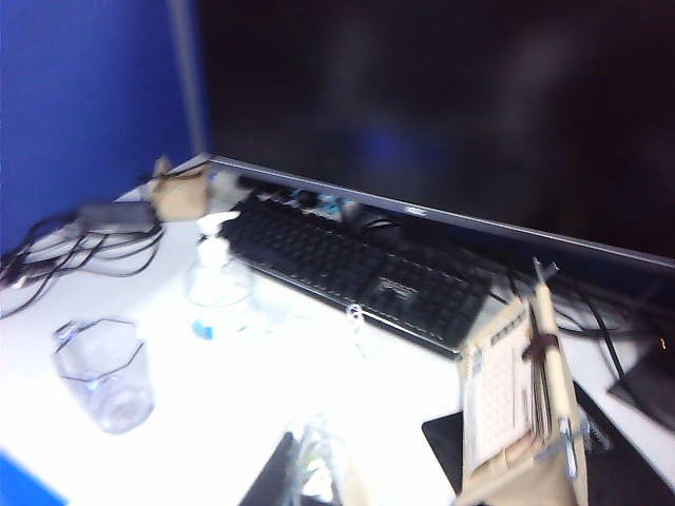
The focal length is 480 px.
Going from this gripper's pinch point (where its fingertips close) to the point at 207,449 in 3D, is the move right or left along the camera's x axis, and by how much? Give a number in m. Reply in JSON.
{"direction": "left", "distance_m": 0.132}

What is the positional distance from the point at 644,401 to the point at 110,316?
2.201 feet

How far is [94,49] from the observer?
738mm

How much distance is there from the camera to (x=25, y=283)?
0.69 metres

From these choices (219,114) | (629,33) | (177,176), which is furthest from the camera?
(177,176)

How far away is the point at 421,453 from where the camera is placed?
0.50 metres

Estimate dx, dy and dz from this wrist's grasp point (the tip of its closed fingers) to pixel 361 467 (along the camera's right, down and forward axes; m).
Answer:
(0.027, 0.182, 0.393)

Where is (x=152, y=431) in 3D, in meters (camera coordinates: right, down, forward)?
(-0.204, 0.193, 0.515)

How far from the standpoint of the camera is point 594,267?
0.68 m

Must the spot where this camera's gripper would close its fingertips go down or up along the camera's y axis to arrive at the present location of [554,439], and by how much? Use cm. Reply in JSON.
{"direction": "down", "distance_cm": 10.8}

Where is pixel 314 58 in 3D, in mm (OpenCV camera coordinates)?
(-33, -223, 555)

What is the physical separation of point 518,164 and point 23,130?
674mm

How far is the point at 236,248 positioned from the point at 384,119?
303 millimetres

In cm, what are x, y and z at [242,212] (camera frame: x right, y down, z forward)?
(-16.8, -6.5, 79.2)

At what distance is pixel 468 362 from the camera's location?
0.56 m

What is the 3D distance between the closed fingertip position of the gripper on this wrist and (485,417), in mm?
419

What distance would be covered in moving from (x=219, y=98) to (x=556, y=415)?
53.5cm

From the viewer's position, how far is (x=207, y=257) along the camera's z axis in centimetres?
56.0

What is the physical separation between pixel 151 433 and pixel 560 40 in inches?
22.43

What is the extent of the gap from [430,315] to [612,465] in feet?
0.80

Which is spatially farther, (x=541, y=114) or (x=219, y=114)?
(x=219, y=114)

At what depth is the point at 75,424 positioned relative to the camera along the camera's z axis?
51.9 cm

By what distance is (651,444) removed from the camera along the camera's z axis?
51.9 centimetres

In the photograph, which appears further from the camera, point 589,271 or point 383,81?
point 589,271

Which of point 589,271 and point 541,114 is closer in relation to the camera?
point 541,114

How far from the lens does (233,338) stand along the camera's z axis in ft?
2.00

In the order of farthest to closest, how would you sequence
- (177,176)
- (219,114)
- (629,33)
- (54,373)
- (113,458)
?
(177,176) > (219,114) > (54,373) > (113,458) > (629,33)
